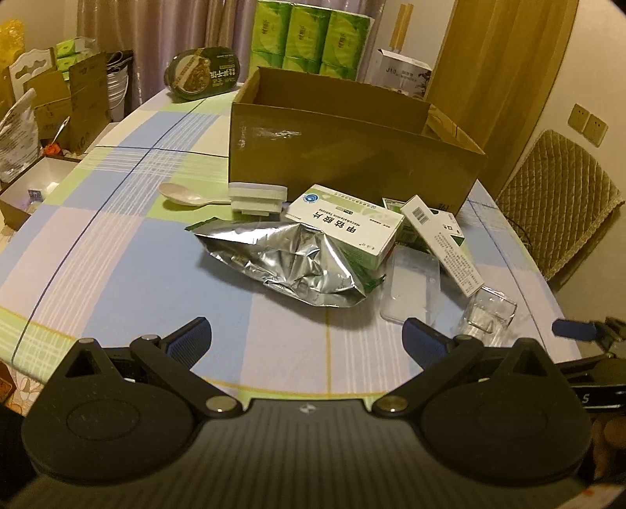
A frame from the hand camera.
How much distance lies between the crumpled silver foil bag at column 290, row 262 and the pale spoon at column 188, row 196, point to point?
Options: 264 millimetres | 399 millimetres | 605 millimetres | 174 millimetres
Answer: 174 millimetres
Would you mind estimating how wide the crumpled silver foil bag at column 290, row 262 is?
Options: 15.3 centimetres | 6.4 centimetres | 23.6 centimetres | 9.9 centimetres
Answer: 6.4 centimetres
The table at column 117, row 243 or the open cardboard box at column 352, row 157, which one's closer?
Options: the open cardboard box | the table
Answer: the table
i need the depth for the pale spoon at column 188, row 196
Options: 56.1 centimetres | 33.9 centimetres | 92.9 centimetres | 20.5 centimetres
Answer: 33.9 centimetres
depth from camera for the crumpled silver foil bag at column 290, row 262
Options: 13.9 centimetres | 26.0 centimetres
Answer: 26.0 centimetres
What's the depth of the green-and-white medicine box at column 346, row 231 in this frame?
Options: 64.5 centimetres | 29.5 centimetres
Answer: 29.5 centimetres
